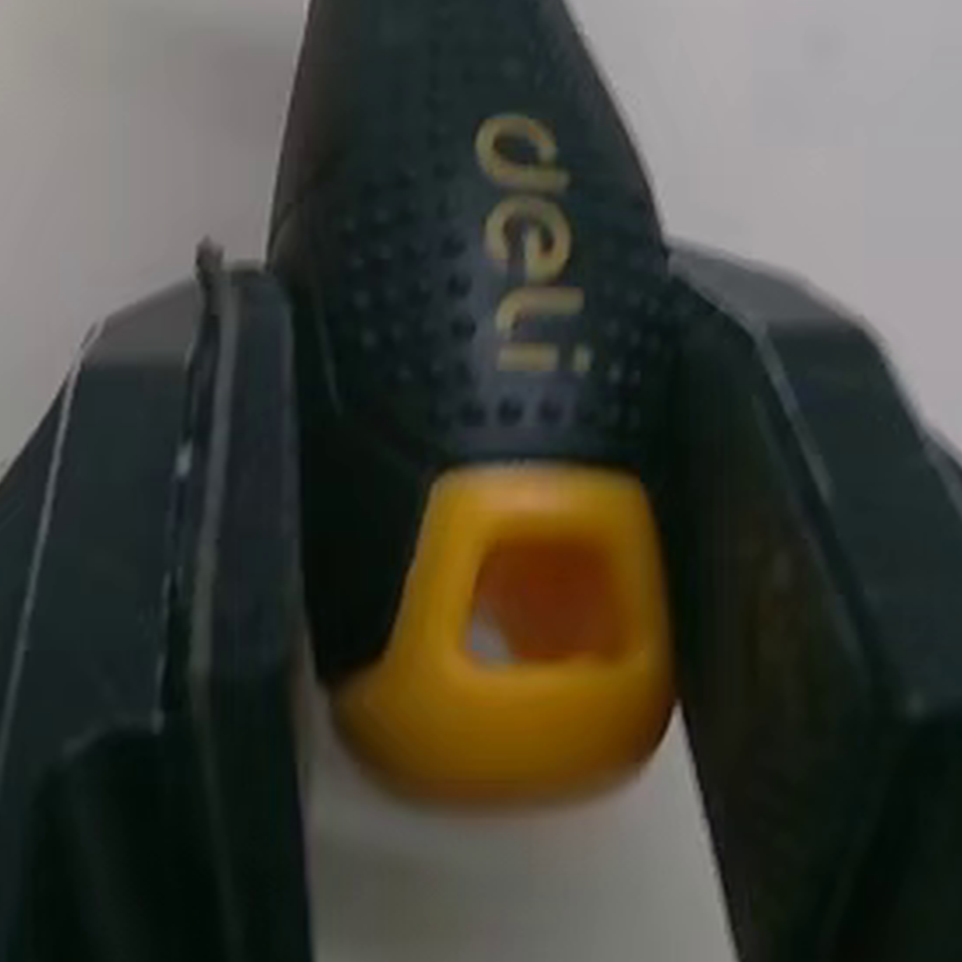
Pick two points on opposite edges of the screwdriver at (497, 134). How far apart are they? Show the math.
Real size ≈ 2.2 cm
Endpoints: (281, 156), (622, 122)
Size in the image = sqrt((622 - 281)^2 + (156 - 122)^2) = 343 px
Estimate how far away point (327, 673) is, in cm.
7.7
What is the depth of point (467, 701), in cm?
7.2
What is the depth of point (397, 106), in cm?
8.4
